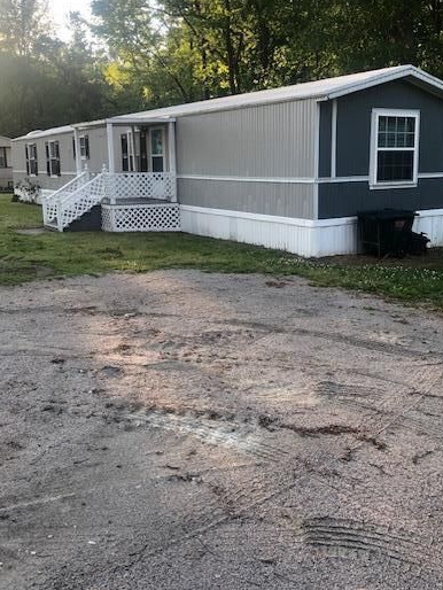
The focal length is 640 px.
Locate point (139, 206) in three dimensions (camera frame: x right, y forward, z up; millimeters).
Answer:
(-1956, 15270, 2121)

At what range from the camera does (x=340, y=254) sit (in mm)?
11628

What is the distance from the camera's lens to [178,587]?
8.71 feet

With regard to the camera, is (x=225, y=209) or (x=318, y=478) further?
(x=225, y=209)

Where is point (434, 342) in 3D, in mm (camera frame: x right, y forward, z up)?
(2049, 6231, -457)

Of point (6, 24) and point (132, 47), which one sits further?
point (6, 24)

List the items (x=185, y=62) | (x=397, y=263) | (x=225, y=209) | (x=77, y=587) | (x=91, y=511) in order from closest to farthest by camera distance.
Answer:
1. (x=77, y=587)
2. (x=91, y=511)
3. (x=397, y=263)
4. (x=225, y=209)
5. (x=185, y=62)

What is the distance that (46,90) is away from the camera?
4104 centimetres

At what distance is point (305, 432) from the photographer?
416 cm

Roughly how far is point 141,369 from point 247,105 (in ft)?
27.2

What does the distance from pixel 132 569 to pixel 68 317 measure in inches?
188

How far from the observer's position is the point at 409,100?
39.4ft

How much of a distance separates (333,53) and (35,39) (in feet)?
142

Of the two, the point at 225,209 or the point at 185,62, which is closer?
the point at 225,209

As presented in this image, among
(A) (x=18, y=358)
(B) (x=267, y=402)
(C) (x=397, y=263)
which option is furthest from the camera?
(C) (x=397, y=263)

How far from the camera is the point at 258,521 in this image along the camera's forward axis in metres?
3.14

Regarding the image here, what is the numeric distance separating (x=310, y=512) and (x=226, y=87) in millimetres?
29145

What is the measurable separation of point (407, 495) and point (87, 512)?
1.63m

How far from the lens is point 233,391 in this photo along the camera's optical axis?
4.89 metres

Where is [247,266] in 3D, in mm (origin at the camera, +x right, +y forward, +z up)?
(418, 10406, 456)

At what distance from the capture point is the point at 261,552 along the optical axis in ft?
9.48

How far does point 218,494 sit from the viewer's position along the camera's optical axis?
339cm

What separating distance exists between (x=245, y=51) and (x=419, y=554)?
28673 millimetres
